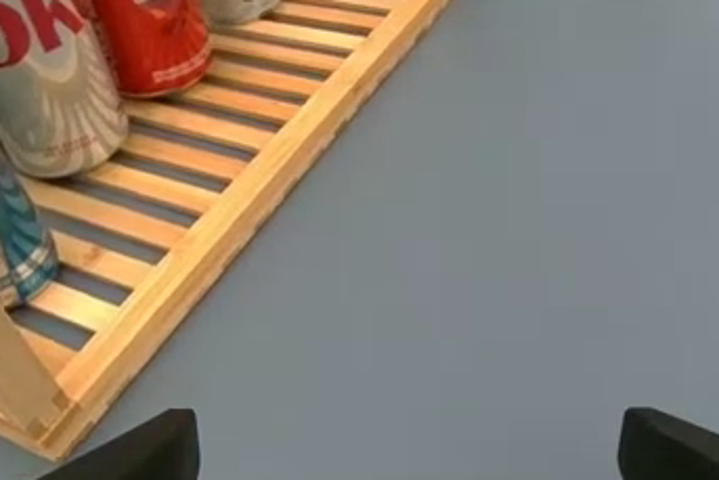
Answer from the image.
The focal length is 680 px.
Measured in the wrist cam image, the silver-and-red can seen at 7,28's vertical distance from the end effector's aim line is 75 millimetres up.
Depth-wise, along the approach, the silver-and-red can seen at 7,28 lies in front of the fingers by 221 millimetres.
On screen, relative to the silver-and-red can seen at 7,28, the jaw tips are lower.
